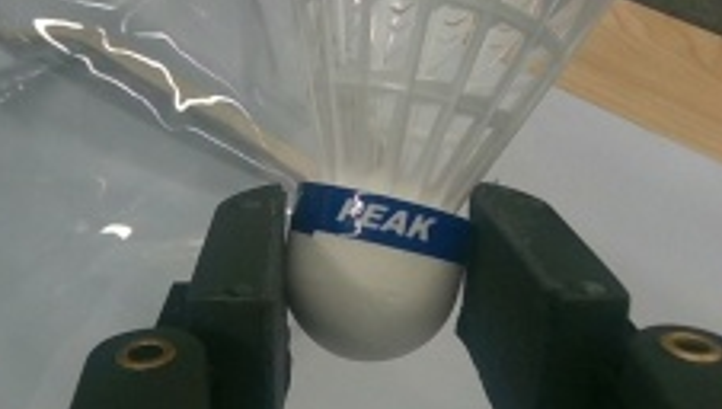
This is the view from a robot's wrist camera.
[request] Determine whether point [75, 17] or the shuttlecock @ [381, 260] is closer to the camera.
[reply] The nearer one is the shuttlecock @ [381, 260].
[request] what depth is point [196, 314] at
[reply] 7.6 cm from the camera.
[request] Identify the one closer to the camera: point [691, 193] or point [311, 394].
[reply] Point [311, 394] is closer.
[request] Let me know the depth of point [627, 167].
[reply] The depth is 29.6 cm.
